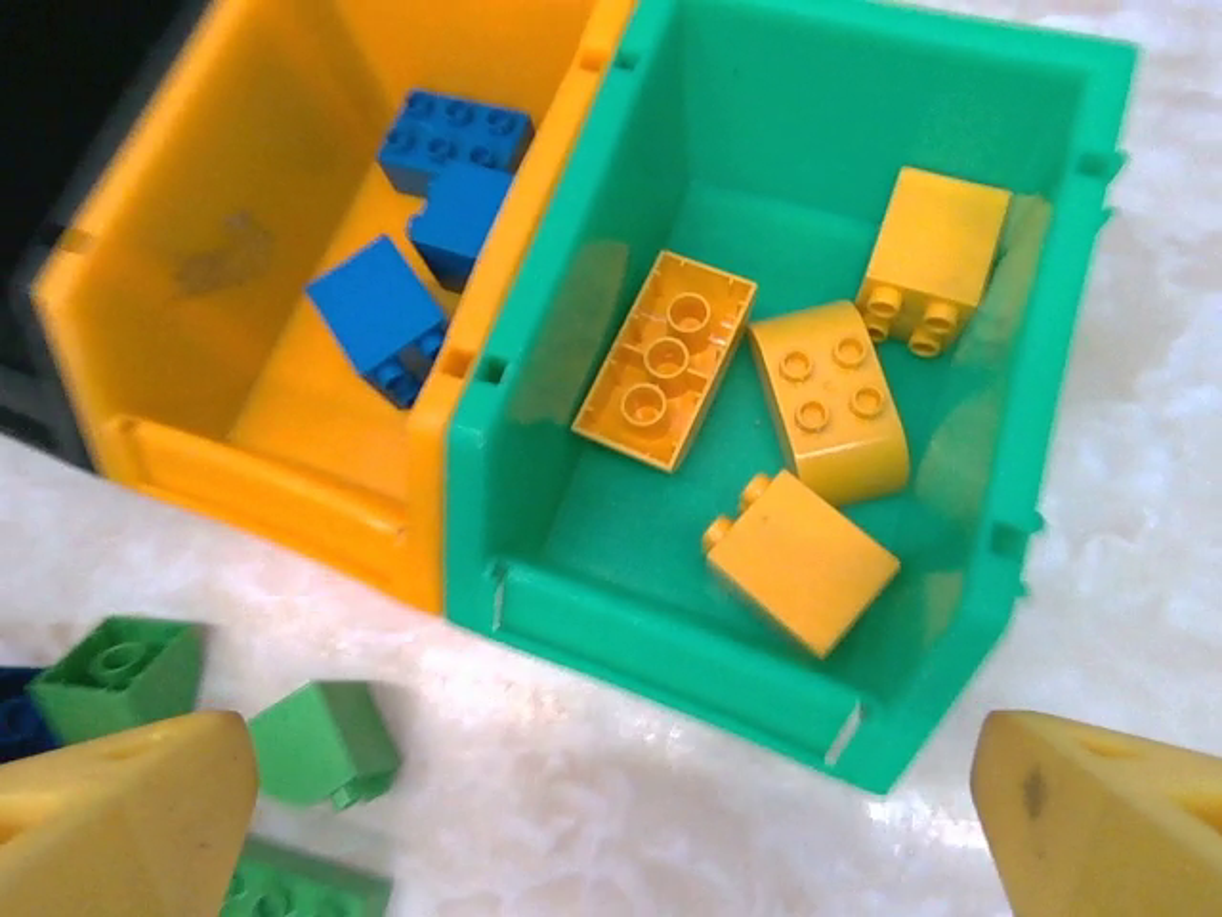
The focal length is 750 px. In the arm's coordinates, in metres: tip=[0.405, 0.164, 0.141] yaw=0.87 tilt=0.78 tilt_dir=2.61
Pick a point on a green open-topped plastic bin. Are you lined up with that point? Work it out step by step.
Green open-topped plastic bin: pixel (650, 640)
Spot straight below the gripper: (685, 729)
Error right in the picture ≈ -0.005 m
Error up in the picture ≈ 0.021 m
Picture right, in the arm's axes = (cos(yaw), sin(yaw)) = (cos(0.87), sin(0.87)) = (0.645, 0.764)
Picture up, in the arm's axes = (-sin(yaw), cos(yaw)) = (-0.764, 0.645)
Move = error right · picture right + error up · picture up = -0.005 · (0.645, 0.764) + 0.021 · (-0.764, 0.645) = (-0.019, 0.010) m
New position = tip + move = (0.405, 0.164) + (-0.019, 0.010) = (0.386, 0.174) m
Length of the move = √((-0.019)² + 0.010²) = 0.021 m
Lined up (within 0.02 m)? 0.021 ≥ 0.02, so no
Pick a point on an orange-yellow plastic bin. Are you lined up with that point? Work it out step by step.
Orange-yellow plastic bin: pixel (247, 488)
Spot straight below the gripper: (685, 729)
Error right in the picture ≈ -0.118 m
Error up in the picture ≈ 0.065 m
Picture right, in the arm's axes = (cos(yaw), sin(yaw)) = (cos(0.87), sin(0.87)) = (0.645, 0.764)
Picture up, in the arm's axes = (-sin(yaw), cos(yaw)) = (-0.764, 0.645)
Move = error right · picture right + error up · picture up = -0.118 · (0.645, 0.764) + 0.065 · (-0.764, 0.645) = (-0.126, -0.048) m
New position = tip + move = (0.405, 0.164) + (-0.126, -0.048) = (0.279, 0.116) m
Length of the move = √((-0.126)² + (-0.048)²) = 0.135 m
Lined up (within 0.02 m)? 0.135 ≥ 0.02, so no
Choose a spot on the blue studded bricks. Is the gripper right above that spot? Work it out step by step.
Blue studded bricks: pixel (382, 316)
Spot straight below the gripper: (685, 729)
Error right in the picture ≈ -0.086 m
Error up in the picture ≈ 0.120 m
Picture right, in the arm's axes = (cos(yaw), sin(yaw)) = (cos(0.87), sin(0.87)) = (0.645, 0.764)
Picture up, in the arm's axes = (-sin(yaw), cos(yaw)) = (-0.764, 0.645)
Move = error right · picture right + error up · picture up = -0.086 · (0.645, 0.764) + 0.120 · (-0.764, 0.645) = (-0.147, 0.012) m
New position = tip + move = (0.405, 0.164) + (-0.147, 0.012) = (0.258, 0.176) m
Length of the move = √((-0.147)² + 0.012²) = 0.147 m
Lined up (within 0.02 m)? 0.147 ≥ 0.02, so no
